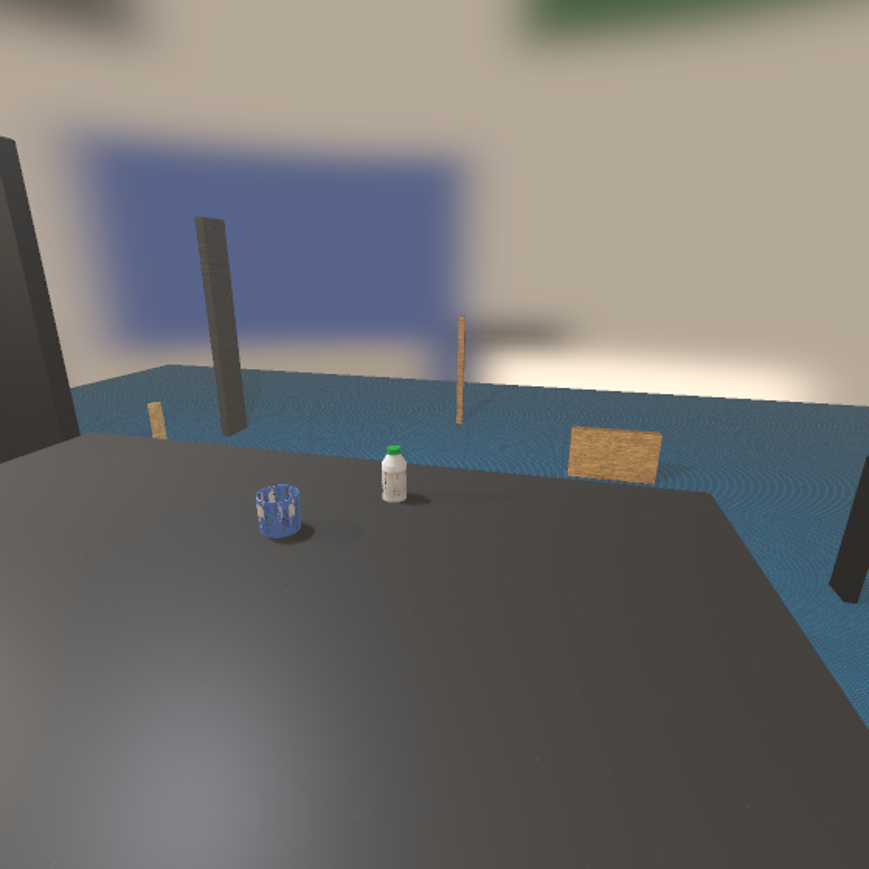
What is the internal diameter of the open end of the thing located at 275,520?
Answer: 76 millimeters.
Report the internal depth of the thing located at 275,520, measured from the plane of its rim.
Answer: 73 millimeters.
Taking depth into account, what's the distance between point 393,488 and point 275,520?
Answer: 262 millimeters.
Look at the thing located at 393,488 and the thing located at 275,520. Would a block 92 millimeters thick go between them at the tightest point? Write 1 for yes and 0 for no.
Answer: 1
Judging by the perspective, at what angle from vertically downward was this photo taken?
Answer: 72°.
